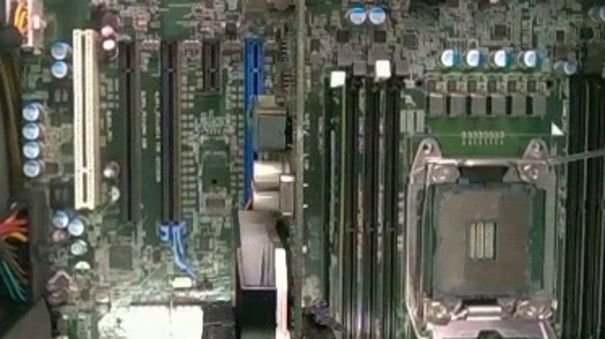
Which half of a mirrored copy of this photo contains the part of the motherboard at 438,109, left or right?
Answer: left
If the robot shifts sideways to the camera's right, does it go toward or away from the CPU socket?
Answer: toward
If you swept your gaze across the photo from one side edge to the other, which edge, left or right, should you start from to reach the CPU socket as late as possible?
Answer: left
